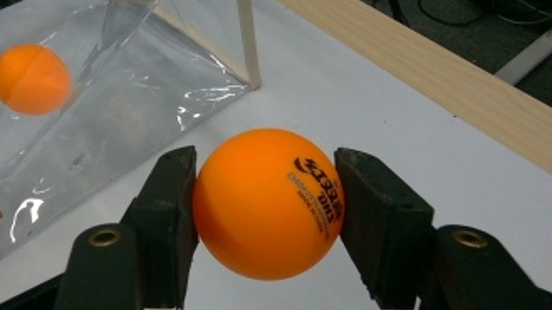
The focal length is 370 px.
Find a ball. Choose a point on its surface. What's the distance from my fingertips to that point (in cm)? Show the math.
Where the fingertips would meet: pixel (264, 176), depth ≈ 11.2 cm
Ball: pixel (267, 203), depth ≈ 6.9 cm
Forward = object depth − fingertip depth = 6.9 − 11.2 = -4.3 cm
Right of the fingertips ≈ -0.3 cm
Down from the fingertips ≈ 0.3 cm
Total distance = √(forward² + right² + down²) = √((-4.3)² + (-0.3)² + 0.3²) = 4.3 cm
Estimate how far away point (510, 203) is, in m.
0.256
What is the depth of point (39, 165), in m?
0.281
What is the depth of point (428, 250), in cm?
7.0
